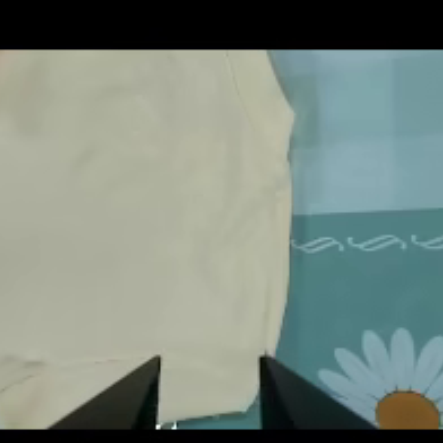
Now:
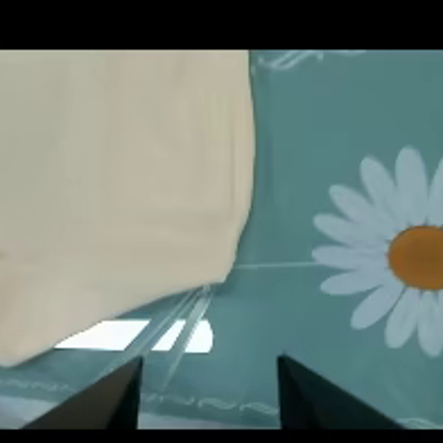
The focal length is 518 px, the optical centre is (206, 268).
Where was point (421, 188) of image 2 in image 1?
[408, 361]
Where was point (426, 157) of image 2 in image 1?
[413, 338]
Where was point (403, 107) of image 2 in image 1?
[397, 298]
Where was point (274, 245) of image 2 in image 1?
hidden
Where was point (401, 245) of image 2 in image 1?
[388, 403]
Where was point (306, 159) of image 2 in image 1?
[316, 323]
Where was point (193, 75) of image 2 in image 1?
[230, 244]
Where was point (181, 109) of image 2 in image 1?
[217, 267]
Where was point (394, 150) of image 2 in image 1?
[388, 328]
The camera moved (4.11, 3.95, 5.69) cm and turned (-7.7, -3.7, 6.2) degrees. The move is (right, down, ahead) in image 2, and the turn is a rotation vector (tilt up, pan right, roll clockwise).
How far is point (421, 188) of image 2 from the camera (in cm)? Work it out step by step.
Same point in image 1: (408, 361)
Lens distortion: small
Without the rotation = (408, 361) rotated by (7.7, 3.7, -6.2) degrees = (450, 268)
Parallax in y = 268 - 188 = 80 px
Pixels from centre = 268 - 268 = 0 px
Depth = (focal length * move down - pixels from centre * move ahead) / parallax = (518 * 3.95 - 0 * 5.69) / 80 = (2046.1 - 0) / 80 = 2046.1 / 80 = 25.6 cm
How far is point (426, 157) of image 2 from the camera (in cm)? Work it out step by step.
Same point in image 1: (413, 338)
Lens distortion: small
Without the rotation = (413, 338) rotated by (7.7, 3.7, -6.2) degrees = (454, 244)
Parallax in y = 244 - 157 = 87 px
Pixels from centre = 244 - 268 = -24 px
Depth = (focal length * move down - pixels from centre * move ahead) / parallax = (518 * 3.95 - (-24) * 5.69) / 87 = (2046.1 - (-136.56)) / 87 = 2182.66 / 87 = 25.1 cm
